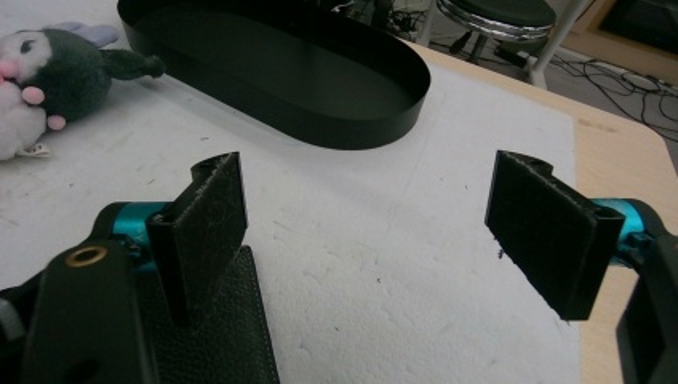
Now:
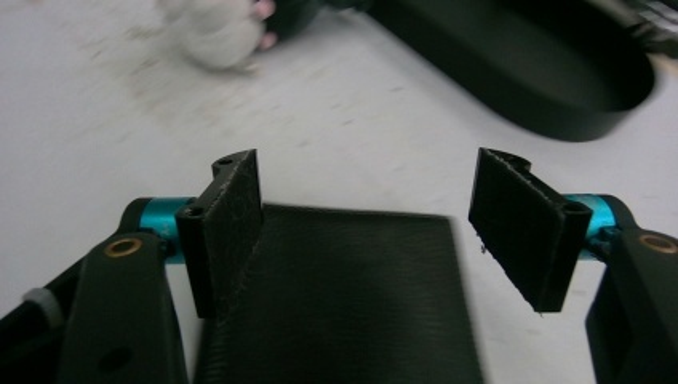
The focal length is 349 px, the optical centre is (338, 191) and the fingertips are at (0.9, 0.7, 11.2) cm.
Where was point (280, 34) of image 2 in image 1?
[68, 113]
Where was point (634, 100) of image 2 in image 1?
[419, 94]
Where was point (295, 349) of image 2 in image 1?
out of view
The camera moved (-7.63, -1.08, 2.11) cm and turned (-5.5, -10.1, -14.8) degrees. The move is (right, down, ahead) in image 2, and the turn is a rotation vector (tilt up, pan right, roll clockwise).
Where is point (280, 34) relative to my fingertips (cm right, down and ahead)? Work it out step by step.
Same point in image 1: (68, 113)
Lens distortion: small
With the camera's turn undone = (68, 113) rotated by (5.5, 10.1, 14.8) degrees = (178, 33)
Shift in x = 178 - 280 = -102 px
Pixels from centre = 178 - 338 = -160 px
Depth = (focal length * move right - pixels from centre * move ahead) / shift = (349 * (-7.63) - (-160) * 2.11) / (-102) = (-2662.87 - (-337.6)) / (-102) = -2325.27 / (-102) = 22.8 cm
Right of the camera = (x - centre x) * depth / focal length = (280 - 338) * 22.8 / 349 = -3.8 cm
Down from the camera = (y - centre y) * depth / focal length = (34 - 191) * 22.8 / 349 = -10.3 cm
Offset = (right, down, depth) - fingertips = (-3.8, -10.3, 22.8) - (0.9, 0.7, 11.2) = (-4.7, -11.0, 11.6) cm
Is that point where the fingertips would close? no
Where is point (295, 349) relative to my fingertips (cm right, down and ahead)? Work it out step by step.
Same point in image 1: out of view, so can't triangulate
Depth by eye ~ 13.7 cm
Right of the camera = (x - centre x) * depth / focal length = (295 - 338) * 13.7 / 349 = -1.7 cm
Down from the camera = (y - centre y) * depth / focal length = (349 - 191) * 13.7 / 349 = 6.2 cm
Offset = (right, down, depth) - fingertips = (-1.7, 6.2, 13.7) - (0.9, 0.7, 11.2) = (-2.6, 5.5, 2.5) cm
Is that point where the fingertips would close? no
